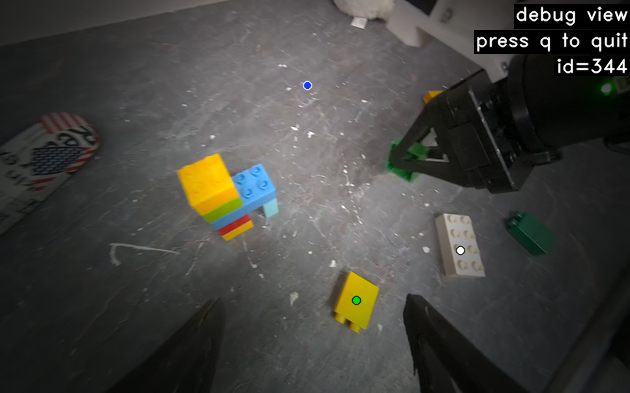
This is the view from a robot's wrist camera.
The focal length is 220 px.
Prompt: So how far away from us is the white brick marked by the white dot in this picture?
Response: 0.239 m

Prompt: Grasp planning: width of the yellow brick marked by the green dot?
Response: 0.034 m

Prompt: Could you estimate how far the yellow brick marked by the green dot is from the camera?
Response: 0.212 m

